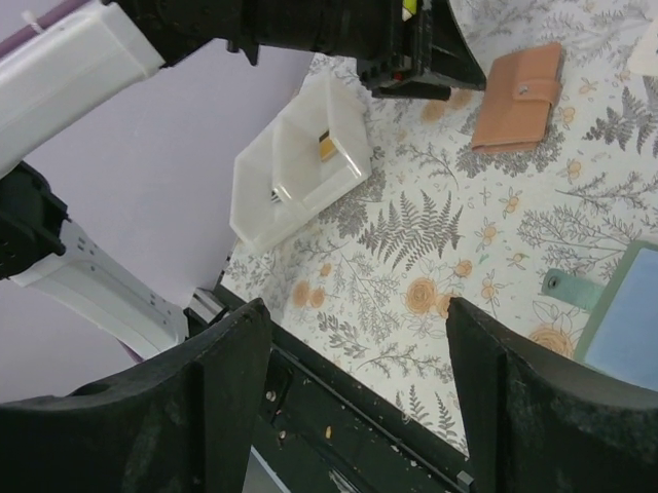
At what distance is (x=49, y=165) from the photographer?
0.741m

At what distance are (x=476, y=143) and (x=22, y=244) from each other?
0.426 m

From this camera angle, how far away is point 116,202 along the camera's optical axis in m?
0.803

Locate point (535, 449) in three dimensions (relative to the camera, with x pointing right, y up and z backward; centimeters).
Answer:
(3.4, -3.4, -7.0)

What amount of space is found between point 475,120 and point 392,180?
0.412 ft

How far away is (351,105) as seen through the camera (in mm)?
622

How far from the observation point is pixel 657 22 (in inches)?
14.14

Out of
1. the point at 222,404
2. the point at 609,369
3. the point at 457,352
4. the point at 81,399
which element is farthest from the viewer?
the point at 609,369

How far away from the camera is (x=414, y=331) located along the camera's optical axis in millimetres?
456

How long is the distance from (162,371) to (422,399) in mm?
376

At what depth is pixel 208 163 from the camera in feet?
2.883

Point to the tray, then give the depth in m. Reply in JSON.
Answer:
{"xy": [300, 165], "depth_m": 0.659}

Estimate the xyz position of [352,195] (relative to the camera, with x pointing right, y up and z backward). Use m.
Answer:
(0.033, 0.070, -0.615)

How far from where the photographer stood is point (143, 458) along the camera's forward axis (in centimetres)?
6.4

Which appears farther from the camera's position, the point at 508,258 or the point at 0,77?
the point at 508,258

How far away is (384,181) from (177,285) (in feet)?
1.681

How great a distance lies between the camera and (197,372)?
87mm

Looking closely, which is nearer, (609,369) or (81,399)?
(81,399)
